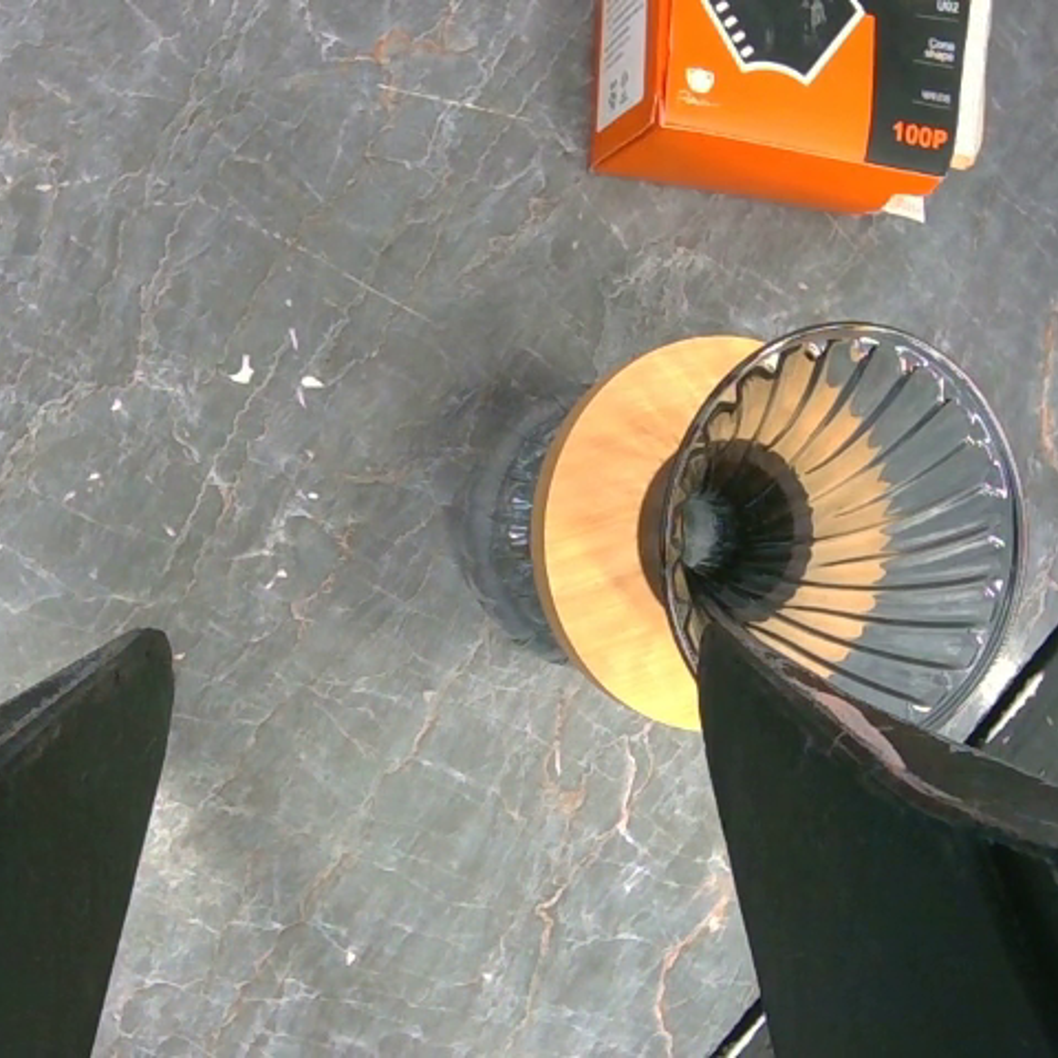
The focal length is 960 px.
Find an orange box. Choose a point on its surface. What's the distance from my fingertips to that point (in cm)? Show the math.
Where the fingertips would meet: pixel (430, 651), depth: about 14.9 cm
Orange box: pixel (794, 100), depth: about 34.8 cm
Ahead = object depth - fingertip depth = 34.8 - 14.9 = 19.9 cm
Right of the fingertips: about 13.1 cm
Down from the fingertips: about -17.7 cm
Straight-line distance = sqrt(ahead^2 + right^2 + down^2) = sqrt(19.9^2 + 13.1^2 + (-17.7)^2) = 29.7 cm
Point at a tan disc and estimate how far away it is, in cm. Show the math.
Location: (631, 417)
Opposite edges: (604, 691), (658, 349)
Size in pixels = sqrt((658 - 604)^2 + (691 - 349)^2) = 346 px
Physical size: about 10.2 cm
Distance from the camera = focal length * physical size / size in pixels = 960 * 10.2 / 346 = 28.3 cm
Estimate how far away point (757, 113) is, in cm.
34.4
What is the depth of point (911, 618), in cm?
26.4
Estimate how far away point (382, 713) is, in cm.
37.0
